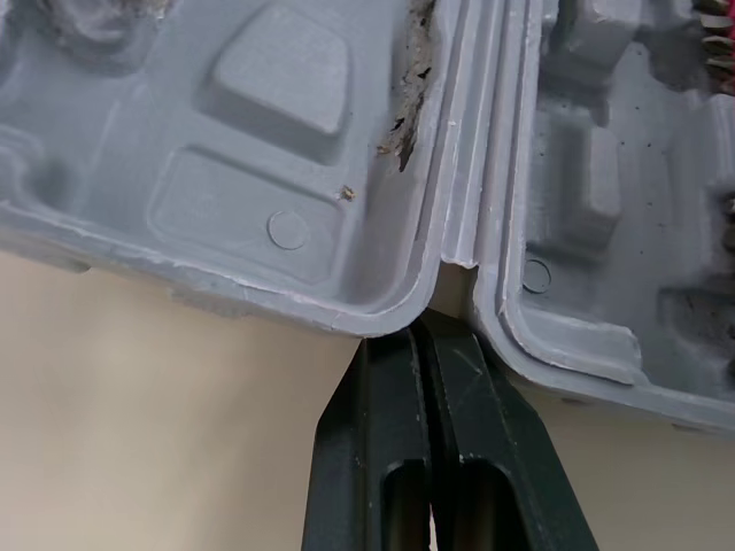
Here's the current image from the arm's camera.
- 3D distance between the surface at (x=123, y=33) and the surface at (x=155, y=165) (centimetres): 2.7
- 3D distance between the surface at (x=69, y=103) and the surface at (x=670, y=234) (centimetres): 14.2
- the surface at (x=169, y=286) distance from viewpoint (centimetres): 6.3
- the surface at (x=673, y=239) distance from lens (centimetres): 11.9
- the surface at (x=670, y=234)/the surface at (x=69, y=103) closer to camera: surface at (x=69, y=103)
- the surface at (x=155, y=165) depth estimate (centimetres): 8.6
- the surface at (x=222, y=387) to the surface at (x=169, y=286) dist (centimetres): 4.2
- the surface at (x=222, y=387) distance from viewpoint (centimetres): 9.8
